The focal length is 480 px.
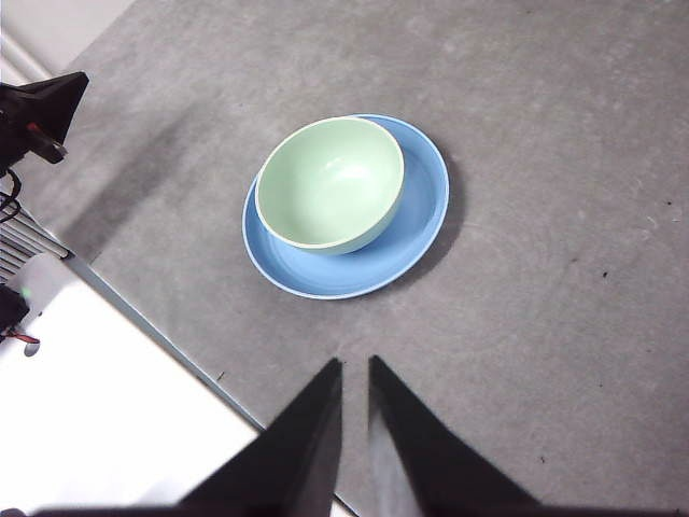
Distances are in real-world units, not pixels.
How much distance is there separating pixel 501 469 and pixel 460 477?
0.30m

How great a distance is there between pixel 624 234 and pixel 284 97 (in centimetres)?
38.2

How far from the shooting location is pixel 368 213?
450 millimetres

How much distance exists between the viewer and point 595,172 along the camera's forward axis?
0.41m

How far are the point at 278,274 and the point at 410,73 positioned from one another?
0.26 metres

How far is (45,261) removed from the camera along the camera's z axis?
54.9 cm

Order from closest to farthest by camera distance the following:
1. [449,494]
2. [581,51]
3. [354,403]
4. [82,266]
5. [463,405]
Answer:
[449,494] → [463,405] → [354,403] → [581,51] → [82,266]

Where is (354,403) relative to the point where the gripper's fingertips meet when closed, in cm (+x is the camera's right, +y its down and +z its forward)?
(0.0, 8.7, 26.3)

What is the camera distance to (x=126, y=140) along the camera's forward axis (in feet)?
1.99

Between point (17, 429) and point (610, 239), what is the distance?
1.829ft

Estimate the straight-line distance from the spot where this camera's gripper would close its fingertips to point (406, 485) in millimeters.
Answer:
48

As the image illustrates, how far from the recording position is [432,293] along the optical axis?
407 millimetres

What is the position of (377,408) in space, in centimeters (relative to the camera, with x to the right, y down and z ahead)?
(0.5, 3.1, 9.9)

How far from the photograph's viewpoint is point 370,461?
364 millimetres

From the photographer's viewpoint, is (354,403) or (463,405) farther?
(354,403)

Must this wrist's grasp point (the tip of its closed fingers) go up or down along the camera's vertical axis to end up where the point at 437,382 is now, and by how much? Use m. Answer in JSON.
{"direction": "down", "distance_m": 0.067}

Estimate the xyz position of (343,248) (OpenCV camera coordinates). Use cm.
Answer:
(-0.8, -0.7, 40.6)

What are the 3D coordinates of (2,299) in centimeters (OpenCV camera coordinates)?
(-35.6, 4.4, 49.4)

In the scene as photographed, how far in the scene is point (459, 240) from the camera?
422 mm

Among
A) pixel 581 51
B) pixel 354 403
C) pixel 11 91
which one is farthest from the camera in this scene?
pixel 581 51

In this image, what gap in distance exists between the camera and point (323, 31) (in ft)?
1.95

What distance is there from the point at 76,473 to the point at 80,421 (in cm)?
4.5

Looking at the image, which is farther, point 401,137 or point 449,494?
point 401,137

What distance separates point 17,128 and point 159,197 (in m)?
0.15

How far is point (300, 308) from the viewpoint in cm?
43.7

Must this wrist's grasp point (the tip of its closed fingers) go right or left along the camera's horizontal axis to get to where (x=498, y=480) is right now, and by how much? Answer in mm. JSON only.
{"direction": "right", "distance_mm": 20}

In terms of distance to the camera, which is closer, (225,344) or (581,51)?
(225,344)
